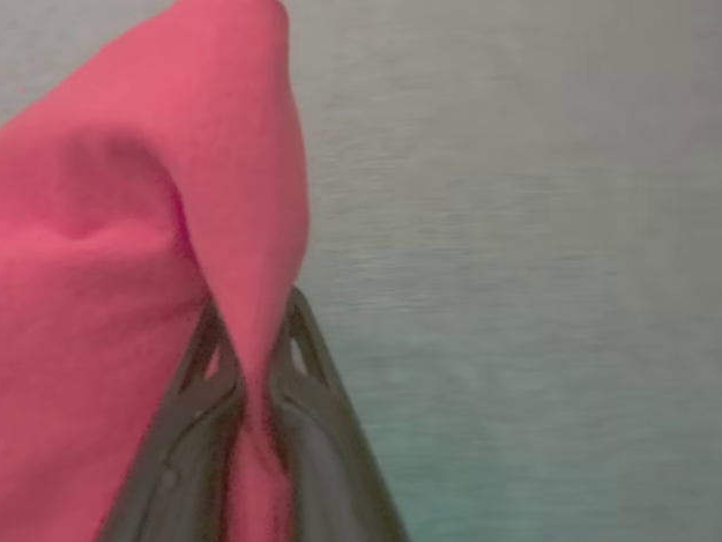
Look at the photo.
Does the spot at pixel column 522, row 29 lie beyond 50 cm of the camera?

no

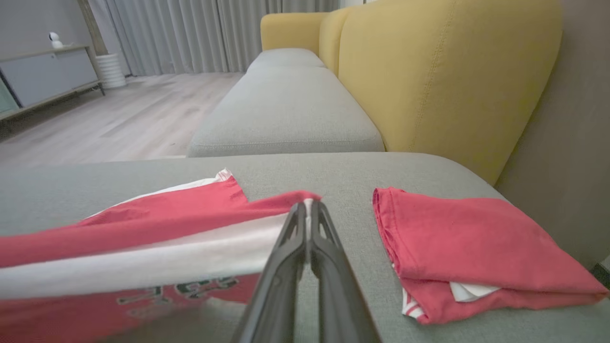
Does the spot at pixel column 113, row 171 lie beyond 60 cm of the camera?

no

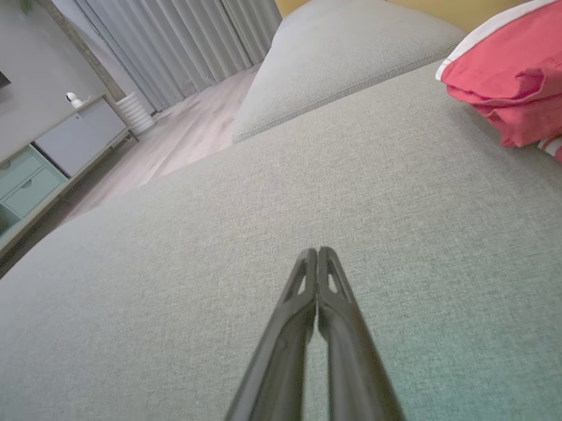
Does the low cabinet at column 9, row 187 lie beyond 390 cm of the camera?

no

